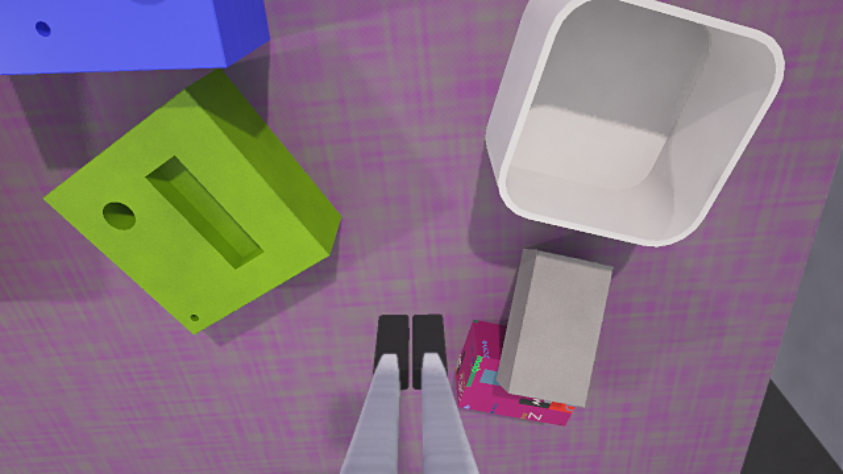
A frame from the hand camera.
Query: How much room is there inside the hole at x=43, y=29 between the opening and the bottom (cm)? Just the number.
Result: 0.4
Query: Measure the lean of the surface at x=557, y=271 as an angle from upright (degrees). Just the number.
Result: 60
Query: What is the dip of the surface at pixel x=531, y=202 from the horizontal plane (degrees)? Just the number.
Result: 90
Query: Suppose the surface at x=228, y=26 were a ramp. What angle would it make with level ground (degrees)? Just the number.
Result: 90
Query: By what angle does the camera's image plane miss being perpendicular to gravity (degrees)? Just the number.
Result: 30
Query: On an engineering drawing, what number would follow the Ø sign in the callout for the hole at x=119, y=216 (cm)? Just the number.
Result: 1.5
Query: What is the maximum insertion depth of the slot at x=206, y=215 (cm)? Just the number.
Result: 1.1
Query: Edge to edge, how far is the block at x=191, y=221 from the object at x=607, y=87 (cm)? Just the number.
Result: 8.6
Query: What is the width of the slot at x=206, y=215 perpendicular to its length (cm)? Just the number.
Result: 1.9
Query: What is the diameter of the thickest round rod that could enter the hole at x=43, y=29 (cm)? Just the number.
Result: 0.5
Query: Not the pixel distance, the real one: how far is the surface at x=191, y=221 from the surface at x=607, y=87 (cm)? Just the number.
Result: 20.6
